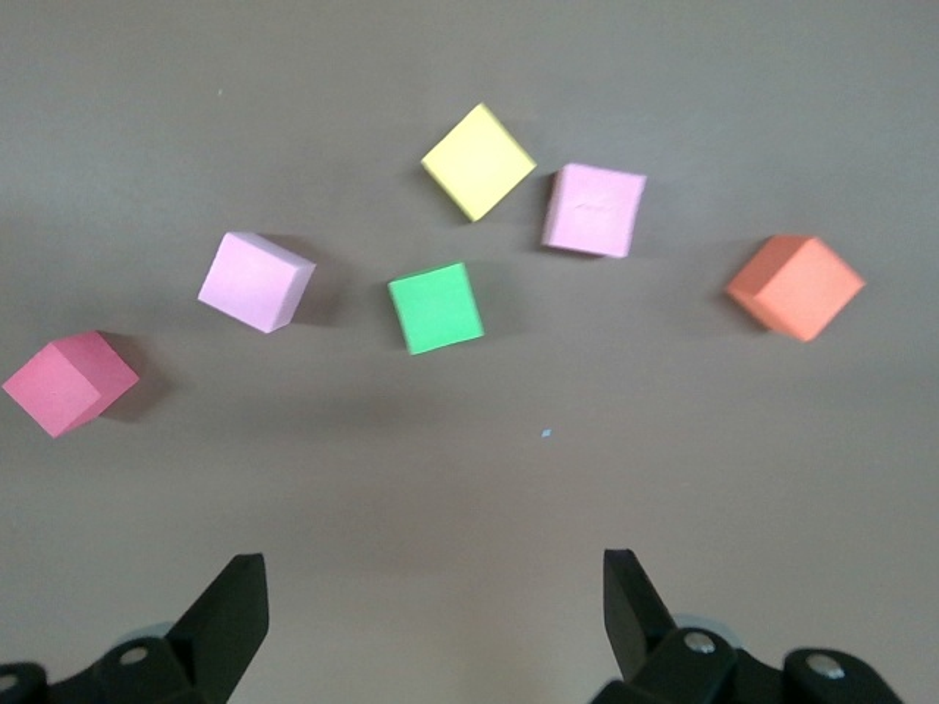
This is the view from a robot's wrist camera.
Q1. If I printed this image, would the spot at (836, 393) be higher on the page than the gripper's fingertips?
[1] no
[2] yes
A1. 2

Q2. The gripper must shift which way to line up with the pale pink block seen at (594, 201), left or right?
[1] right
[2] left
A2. 1

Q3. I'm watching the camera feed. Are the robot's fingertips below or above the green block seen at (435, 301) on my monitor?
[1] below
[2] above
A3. 1

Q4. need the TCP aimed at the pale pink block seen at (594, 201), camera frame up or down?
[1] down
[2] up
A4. 2

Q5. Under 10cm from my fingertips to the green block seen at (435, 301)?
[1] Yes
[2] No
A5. 2

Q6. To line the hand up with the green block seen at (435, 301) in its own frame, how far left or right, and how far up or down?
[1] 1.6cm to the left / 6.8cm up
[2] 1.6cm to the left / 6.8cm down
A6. 1

